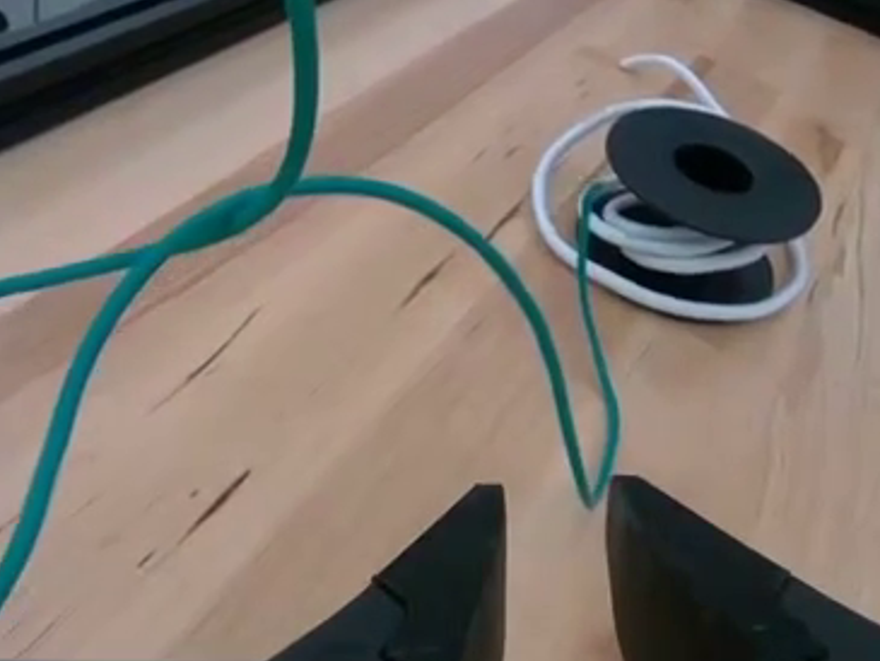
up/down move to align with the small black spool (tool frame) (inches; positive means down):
-1.4
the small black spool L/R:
right
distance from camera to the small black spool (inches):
9.6
